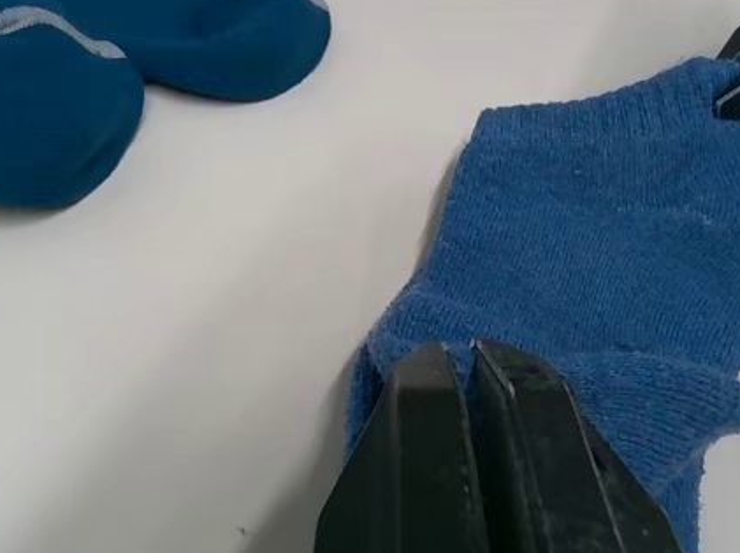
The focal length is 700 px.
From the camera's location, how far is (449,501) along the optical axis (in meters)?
0.06

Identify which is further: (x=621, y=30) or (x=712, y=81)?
(x=621, y=30)

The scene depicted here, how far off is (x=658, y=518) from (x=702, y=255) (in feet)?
0.39

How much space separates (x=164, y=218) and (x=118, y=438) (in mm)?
58

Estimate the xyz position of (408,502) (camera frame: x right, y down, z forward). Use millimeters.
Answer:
(3, 20, 61)

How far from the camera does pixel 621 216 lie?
17.0cm

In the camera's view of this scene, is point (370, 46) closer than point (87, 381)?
No

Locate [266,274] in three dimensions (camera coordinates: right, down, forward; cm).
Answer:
(-2.4, 0.0, 16.4)

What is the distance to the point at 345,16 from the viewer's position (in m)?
0.24

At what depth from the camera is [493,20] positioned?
25.9 cm

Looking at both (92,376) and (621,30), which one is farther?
(621,30)

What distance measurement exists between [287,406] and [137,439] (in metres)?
0.03

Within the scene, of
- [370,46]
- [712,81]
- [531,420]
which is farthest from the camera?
[370,46]

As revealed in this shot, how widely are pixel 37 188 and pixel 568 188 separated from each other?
125 millimetres

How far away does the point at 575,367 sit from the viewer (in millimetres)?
135

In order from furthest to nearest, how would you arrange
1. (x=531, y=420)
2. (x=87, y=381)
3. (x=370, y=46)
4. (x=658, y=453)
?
(x=370, y=46)
(x=87, y=381)
(x=658, y=453)
(x=531, y=420)

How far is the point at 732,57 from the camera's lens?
18.1 cm

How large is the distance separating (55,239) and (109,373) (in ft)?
0.12

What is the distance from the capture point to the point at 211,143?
7.45 inches

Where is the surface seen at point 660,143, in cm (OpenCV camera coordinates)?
(7.3, -3.4, 17.4)

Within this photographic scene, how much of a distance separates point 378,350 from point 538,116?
0.269 feet

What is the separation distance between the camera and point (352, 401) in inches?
5.62

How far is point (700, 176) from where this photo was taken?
0.17m
